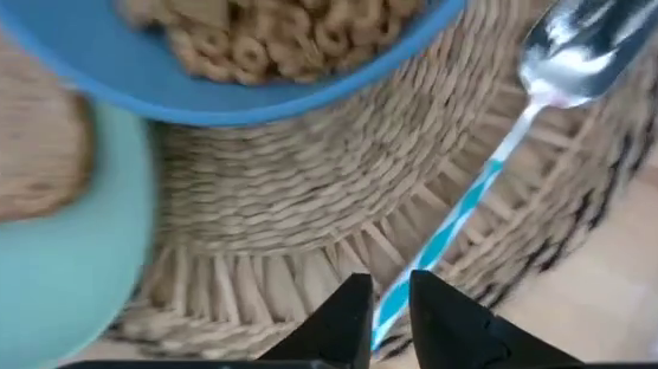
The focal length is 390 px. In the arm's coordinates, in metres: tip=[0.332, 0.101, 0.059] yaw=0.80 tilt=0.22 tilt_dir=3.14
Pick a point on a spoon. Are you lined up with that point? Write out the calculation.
Spoon: at (588, 37)
Going straight down, the gripper lands at: (404, 230)
Offset right in the picture: about 0.067 m
Offset up in the picture: about 0.078 m
Picture right, in the arm's axes = (cos(yaw), sin(yaw)) = (cos(0.80), sin(0.80)) = (0.697, 0.717)
Picture up, in the arm's axes = (-sin(yaw), cos(yaw)) = (-0.717, 0.697)
Move = offset right * picture right + offset up * picture up = 0.067 * (0.697, 0.717) + 0.078 * (-0.717, 0.697) = (-0.009, 0.102) m
Target = tip + move = (0.332, 0.101) + (-0.009, 0.102) = (0.323, 0.203) m
Length of the move = sqrt((-0.009)^2 + 0.102^2) = 0.102 m
Lined up (within 0.02 m)? 0.102 >= 0.02, so no
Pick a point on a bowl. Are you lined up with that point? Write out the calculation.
Bowl: at (113, 58)
Going straight down, the gripper lands at: (404, 230)
Offset right in the picture: about -0.084 m
Offset up in the picture: about 0.062 m
Picture right, in the arm's axes = (cos(yaw), sin(yaw)) = (cos(0.80), sin(0.80)) = (0.697, 0.717)
Picture up, in the arm's axes = (-sin(yaw), cos(yaw)) = (-0.717, 0.697)
Move = offset right * picture right + offset up * picture up = -0.084 * (0.697, 0.717) + 0.062 * (-0.717, 0.697) = (-0.103, -0.017) m
Target = tip + move = (0.332, 0.101) + (-0.103, -0.017) = (0.229, 0.084) m
Length of the move = sqrt((-0.103)^2 + (-0.017)^2) = 0.104 m
Lined up (within 0.02 m)? 0.104 >= 0.02, so no
